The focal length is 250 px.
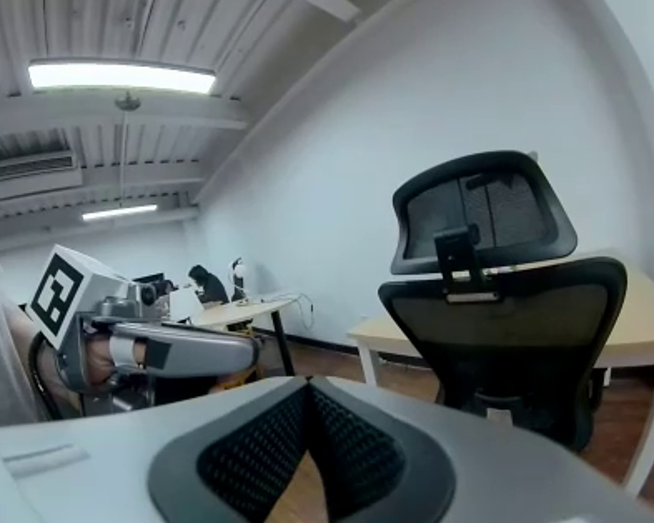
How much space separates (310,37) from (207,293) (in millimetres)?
2742

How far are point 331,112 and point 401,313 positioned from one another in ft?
5.97

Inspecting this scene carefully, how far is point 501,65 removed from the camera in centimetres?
101.1

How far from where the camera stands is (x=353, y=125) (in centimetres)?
174.8

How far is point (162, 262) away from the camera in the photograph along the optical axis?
13.510 ft

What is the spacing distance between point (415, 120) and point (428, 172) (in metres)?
1.33

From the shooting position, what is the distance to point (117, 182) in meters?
2.72

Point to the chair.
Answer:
(501, 305)

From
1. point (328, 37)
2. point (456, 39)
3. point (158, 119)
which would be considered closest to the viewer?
point (456, 39)

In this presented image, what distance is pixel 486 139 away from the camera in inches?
47.14

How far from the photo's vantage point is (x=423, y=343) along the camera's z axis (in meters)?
0.62

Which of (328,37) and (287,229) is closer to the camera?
(328,37)

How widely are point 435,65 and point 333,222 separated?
1.35 meters

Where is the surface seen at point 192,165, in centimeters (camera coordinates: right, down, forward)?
(-208.3, -148.9, 345.3)

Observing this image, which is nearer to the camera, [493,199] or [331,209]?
[493,199]

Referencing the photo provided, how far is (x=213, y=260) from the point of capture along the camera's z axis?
4119mm

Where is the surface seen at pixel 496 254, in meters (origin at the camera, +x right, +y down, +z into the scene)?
(0.258, -0.010, 0.345)

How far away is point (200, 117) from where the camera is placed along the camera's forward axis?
2075 millimetres
